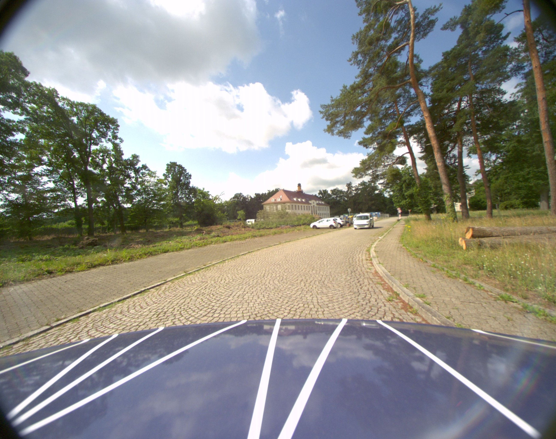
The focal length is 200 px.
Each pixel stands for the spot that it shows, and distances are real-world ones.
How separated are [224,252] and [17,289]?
7.32 metres

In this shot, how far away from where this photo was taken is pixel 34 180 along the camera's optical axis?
28.5 meters

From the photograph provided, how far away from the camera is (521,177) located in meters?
39.8

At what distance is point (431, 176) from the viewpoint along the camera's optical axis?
1168 inches

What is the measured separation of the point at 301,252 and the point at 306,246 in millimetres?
2284

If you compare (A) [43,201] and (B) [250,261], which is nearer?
(B) [250,261]

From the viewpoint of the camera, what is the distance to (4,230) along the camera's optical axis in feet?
98.2

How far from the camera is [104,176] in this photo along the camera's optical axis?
38.9m

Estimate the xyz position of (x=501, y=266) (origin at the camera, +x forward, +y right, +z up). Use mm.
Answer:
(4247, 4842, -966)

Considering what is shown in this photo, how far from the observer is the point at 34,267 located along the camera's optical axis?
7.53 meters

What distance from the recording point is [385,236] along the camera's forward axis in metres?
15.4

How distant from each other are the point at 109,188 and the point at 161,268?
4814cm

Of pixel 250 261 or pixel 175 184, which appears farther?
pixel 175 184

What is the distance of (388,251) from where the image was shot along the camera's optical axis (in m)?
8.56

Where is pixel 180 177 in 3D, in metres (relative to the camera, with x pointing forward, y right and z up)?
(61.54, -31.16, 13.88)

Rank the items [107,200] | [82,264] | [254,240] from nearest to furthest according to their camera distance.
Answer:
1. [82,264]
2. [254,240]
3. [107,200]

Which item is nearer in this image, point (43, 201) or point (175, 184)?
point (43, 201)

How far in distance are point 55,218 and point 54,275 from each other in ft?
109

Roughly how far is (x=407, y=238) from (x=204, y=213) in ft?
206

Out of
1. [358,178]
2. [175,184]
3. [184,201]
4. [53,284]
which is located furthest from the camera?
[184,201]

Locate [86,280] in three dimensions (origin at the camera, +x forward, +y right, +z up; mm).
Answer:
(6735, -6634, -2031)

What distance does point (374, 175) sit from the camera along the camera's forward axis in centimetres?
2708

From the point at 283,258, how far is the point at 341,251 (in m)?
2.99
